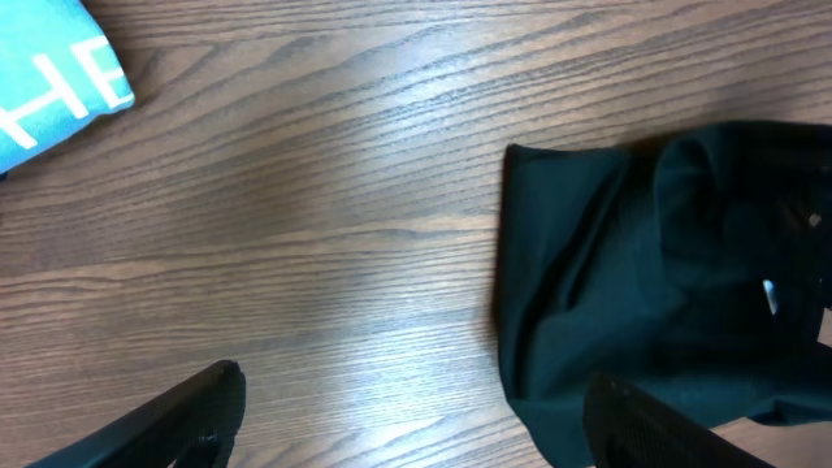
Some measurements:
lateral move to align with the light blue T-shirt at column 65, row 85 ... Left 15.7 centimeters.
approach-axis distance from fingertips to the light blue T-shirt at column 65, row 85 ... 12.6 centimeters.
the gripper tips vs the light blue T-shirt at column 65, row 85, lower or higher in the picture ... Lower.
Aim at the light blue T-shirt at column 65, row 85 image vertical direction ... Up.
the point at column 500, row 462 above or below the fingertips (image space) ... Below.
